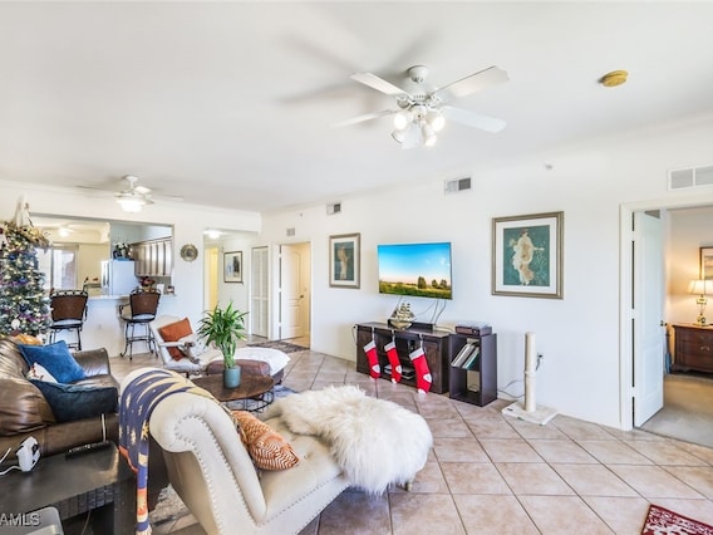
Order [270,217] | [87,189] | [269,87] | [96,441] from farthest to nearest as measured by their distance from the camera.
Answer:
[270,217] → [87,189] → [269,87] → [96,441]

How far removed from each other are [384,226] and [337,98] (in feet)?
9.25

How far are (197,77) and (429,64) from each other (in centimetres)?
143

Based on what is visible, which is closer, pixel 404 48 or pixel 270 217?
pixel 404 48

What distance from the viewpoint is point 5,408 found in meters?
1.70

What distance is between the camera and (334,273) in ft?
19.8

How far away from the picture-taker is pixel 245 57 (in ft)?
6.91

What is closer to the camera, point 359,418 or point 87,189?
point 359,418

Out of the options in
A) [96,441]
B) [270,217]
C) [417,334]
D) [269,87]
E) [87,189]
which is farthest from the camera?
[270,217]

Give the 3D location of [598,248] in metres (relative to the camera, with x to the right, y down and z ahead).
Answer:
(2.22, -0.18, 3.45)

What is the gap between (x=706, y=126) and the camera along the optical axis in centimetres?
291

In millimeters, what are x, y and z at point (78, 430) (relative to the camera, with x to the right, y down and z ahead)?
(-1354, 792, 1816)

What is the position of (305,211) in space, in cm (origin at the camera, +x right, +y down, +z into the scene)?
(-90, -99, 659)

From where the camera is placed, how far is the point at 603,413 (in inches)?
135

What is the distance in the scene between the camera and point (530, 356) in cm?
365

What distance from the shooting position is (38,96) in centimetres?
255

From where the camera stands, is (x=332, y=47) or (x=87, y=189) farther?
(x=87, y=189)

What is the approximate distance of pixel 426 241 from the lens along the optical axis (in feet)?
15.8

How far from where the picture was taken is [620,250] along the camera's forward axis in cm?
332

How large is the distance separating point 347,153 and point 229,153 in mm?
1203

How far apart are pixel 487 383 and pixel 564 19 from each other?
10.6ft

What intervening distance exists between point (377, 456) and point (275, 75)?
2.30 metres

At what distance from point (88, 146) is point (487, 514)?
4.40 m
